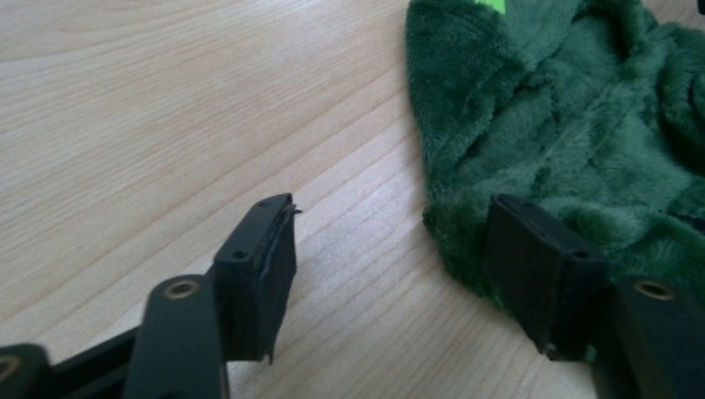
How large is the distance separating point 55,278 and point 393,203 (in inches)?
4.65

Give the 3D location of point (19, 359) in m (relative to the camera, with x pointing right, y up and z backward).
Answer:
(-0.051, -0.024, -0.055)

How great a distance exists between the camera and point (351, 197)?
138mm

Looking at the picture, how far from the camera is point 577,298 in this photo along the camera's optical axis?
68 millimetres

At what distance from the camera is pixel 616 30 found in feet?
0.55

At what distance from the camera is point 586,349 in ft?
0.23

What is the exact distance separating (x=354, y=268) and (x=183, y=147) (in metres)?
0.08

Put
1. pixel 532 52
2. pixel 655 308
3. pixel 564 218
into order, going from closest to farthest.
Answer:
pixel 655 308 < pixel 564 218 < pixel 532 52

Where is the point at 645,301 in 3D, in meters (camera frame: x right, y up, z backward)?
(0.050, -0.017, -0.061)

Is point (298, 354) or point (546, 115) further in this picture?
point (546, 115)

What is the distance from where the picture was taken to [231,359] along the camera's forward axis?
0.07 meters

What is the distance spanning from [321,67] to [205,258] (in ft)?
0.31

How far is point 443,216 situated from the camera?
0.325 ft

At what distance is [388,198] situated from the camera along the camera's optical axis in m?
0.14

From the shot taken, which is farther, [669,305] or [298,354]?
[298,354]

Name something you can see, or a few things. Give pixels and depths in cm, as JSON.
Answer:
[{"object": "fleece", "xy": [582, 125], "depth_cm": 14.2}]

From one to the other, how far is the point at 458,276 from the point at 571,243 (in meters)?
0.06

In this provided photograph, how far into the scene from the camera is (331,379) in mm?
114
